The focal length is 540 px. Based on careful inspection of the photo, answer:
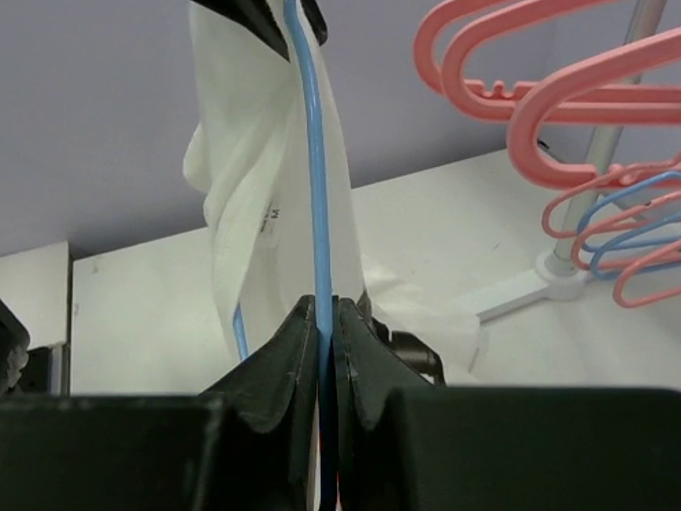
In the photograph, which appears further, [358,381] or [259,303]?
[259,303]

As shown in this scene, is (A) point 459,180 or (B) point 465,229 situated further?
(A) point 459,180

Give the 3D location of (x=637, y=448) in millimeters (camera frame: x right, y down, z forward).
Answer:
(17, 11, 32)

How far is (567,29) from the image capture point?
0.760 metres

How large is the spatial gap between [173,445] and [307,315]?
0.087 metres

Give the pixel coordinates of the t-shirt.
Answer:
(251, 193)

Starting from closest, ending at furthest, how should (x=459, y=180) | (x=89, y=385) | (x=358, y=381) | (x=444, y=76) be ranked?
(x=358, y=381) < (x=444, y=76) < (x=89, y=385) < (x=459, y=180)

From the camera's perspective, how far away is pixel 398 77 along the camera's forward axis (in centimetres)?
74.3

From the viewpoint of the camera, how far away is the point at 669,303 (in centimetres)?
59.4

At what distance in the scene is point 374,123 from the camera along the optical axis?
775 mm

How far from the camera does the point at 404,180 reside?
797 mm

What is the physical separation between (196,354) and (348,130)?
14.98 inches

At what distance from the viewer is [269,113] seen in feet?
0.682

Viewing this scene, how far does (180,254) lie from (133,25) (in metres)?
0.279

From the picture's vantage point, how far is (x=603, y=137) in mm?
483

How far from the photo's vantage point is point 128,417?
0.110ft

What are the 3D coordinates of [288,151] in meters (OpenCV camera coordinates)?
(-0.020, -0.040, 0.204)

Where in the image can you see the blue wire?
[314, 139]

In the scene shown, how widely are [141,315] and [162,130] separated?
231 mm
